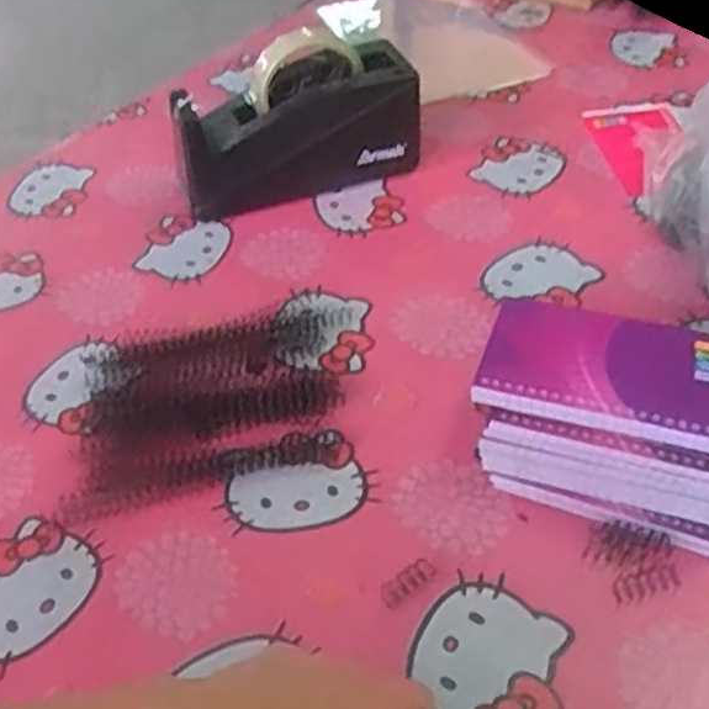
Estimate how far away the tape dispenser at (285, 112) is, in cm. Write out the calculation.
Edge pixels: (176, 144), (420, 85)
True span ≈ 20.7 cm
Span in pixels = sqrt((420 - 176)^2 + (144 - 85)^2) = 251 px
Focal length ≈ 860 px
Distance = focal length * true span / span in pixels = 860 * 20.7 / 251 = 70.9 cm
